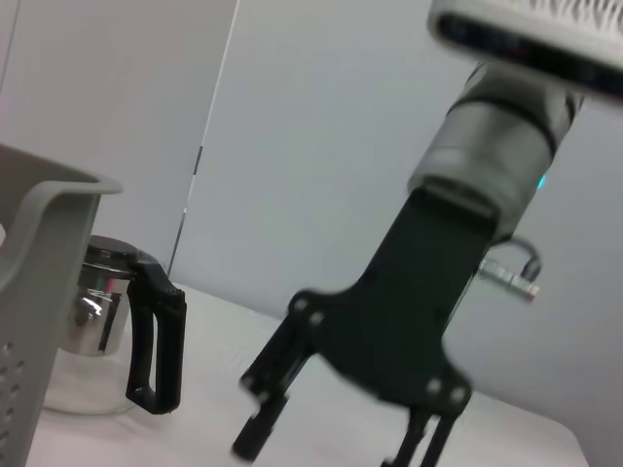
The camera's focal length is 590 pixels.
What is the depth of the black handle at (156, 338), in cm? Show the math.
Real size ≈ 11.0 cm
Edge pixels: (156, 414), (157, 264)
Size in pixels = √((157 − 156)² + (414 − 264)²) = 150 px
Depth = focal length × real size / size in pixels = 590 × 11.0 / 150 = 43.3 cm
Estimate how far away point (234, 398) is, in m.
0.552
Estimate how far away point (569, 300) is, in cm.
79.5
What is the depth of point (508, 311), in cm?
81.1
